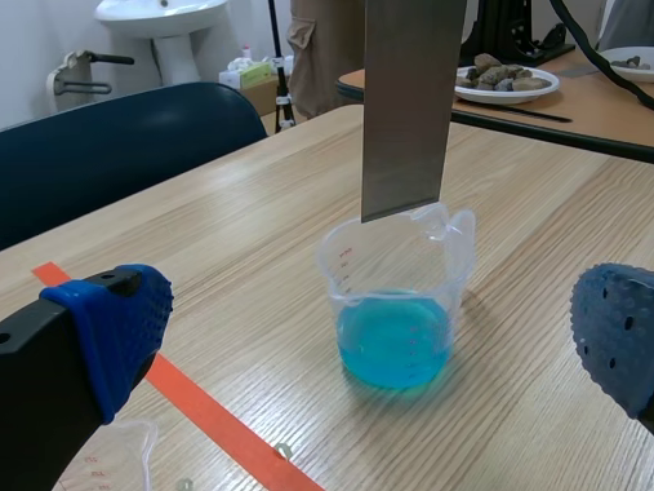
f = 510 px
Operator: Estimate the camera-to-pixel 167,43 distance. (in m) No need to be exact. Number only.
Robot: 2.3
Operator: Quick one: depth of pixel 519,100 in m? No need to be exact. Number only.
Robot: 0.7
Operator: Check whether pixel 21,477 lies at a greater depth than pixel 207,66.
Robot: No.
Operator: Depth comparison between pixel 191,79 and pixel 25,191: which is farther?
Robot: pixel 191,79
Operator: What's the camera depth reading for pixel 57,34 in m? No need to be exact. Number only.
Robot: 2.1
